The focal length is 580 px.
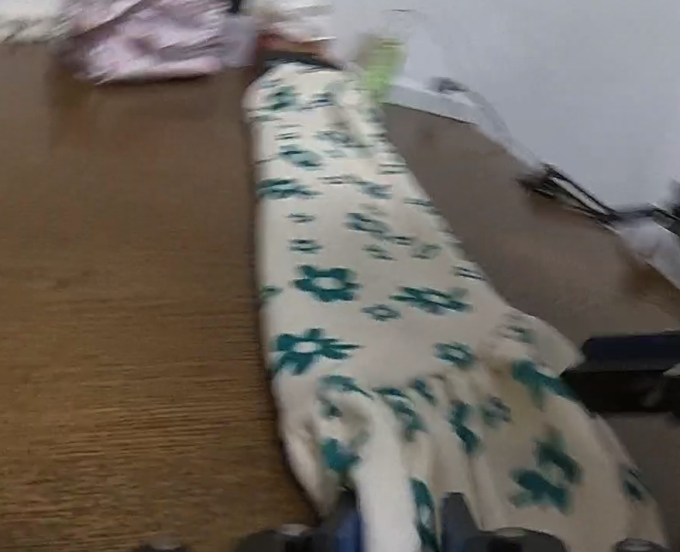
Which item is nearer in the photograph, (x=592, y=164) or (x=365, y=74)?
(x=365, y=74)

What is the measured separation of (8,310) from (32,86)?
1.066 ft

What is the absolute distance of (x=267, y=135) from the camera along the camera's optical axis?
402mm

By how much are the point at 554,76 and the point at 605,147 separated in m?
0.22

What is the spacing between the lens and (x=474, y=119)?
2.638 feet

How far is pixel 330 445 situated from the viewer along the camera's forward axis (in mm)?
161

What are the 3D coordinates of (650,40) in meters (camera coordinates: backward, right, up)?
(-0.919, 0.565, 0.473)

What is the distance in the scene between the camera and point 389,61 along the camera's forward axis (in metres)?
0.68

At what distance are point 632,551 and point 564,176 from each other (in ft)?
1.96

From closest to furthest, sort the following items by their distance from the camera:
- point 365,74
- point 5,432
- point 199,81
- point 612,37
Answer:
point 5,432, point 199,81, point 365,74, point 612,37

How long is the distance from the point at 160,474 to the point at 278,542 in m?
0.08

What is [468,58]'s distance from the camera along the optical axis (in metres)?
0.84

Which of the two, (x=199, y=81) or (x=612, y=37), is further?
(x=612, y=37)

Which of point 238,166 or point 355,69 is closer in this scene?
point 238,166

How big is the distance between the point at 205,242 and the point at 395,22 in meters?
0.61

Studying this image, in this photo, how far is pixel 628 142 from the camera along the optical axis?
1042 mm

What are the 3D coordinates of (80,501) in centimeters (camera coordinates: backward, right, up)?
(-14.6, -7.7, -6.2)

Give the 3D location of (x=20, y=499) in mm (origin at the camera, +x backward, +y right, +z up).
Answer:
(-139, -94, -59)

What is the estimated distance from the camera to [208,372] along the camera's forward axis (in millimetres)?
211

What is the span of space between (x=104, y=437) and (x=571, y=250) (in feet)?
1.38

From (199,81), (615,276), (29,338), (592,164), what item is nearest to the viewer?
(29,338)

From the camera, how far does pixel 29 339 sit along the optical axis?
19.5cm

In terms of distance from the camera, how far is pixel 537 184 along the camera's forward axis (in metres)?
0.60
